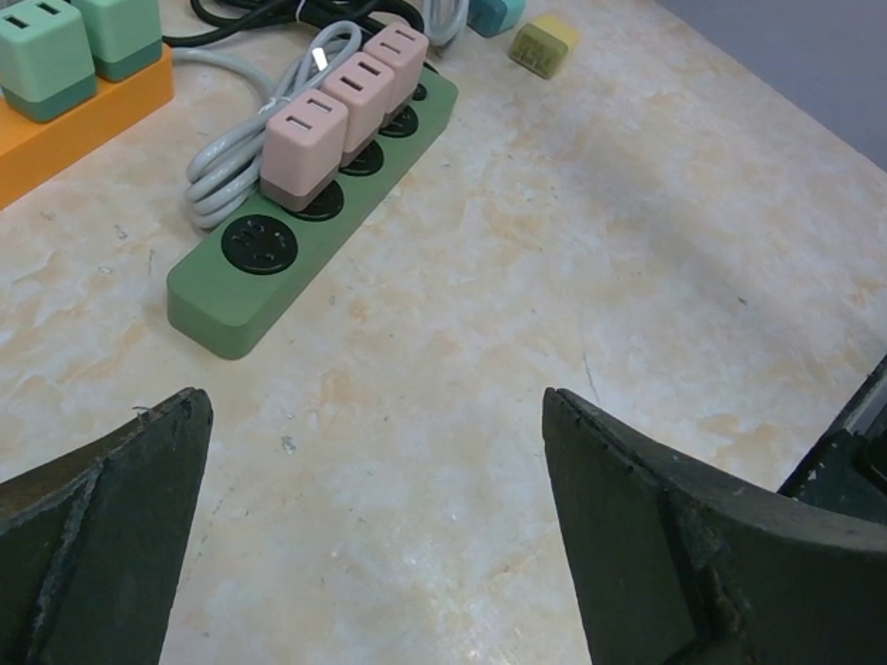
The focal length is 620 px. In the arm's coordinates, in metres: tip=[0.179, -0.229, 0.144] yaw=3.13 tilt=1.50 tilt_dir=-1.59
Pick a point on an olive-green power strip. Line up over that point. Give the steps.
Olive-green power strip: pixel (253, 264)
Where the gripper would land: (304, 553)
Offset right in the picture ≈ -0.038 m
Offset up in the picture ≈ 0.121 m
Picture right, in the arm's axes = (cos(yaw), sin(yaw)) = (cos(3.13), sin(3.13)) = (-1.000, 0.012)
Picture up, in the arm's axes = (-sin(yaw), cos(yaw)) = (-0.012, -1.000)
Move = offset right × picture right + offset up × picture up = -0.038 × (-1.000, 0.012) + 0.121 × (-0.012, -1.000) = (0.037, -0.121) m
New position = tip + move = (0.179, -0.229) + (0.037, -0.121) = (0.216, -0.350) m
Distance to move = √(0.037² + (-0.121)²) = 0.127 m
Lined up before moving (within 0.02 m)? 0.127 ≥ 0.02, so no
